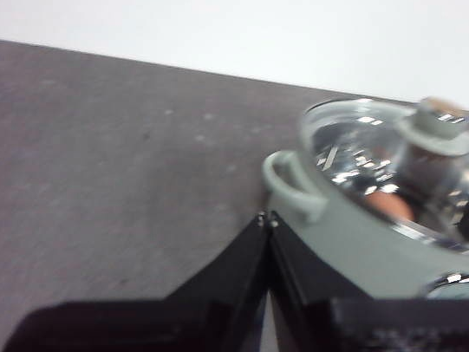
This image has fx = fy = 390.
remaining stroke from the gripper tips to the egg at (389, 202): 0.236 m
left or right from the fingertips to the egg at (389, 202): Right
